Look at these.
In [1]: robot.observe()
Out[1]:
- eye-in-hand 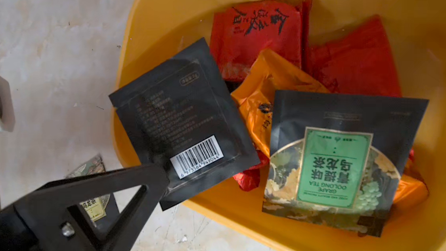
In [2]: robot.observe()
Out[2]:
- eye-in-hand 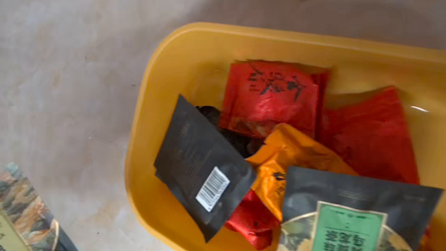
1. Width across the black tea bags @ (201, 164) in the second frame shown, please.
approximately 9.2 centimeters
